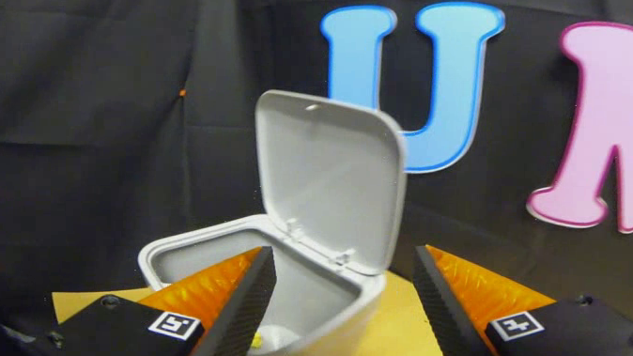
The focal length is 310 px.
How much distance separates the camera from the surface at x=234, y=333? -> 3.6 inches
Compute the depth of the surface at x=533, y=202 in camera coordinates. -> 13.5 inches
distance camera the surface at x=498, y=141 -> 14.4 inches
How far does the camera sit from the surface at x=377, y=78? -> 19.4 inches
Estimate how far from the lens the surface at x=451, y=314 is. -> 3.5 inches
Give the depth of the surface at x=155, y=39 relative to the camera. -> 22.3 inches
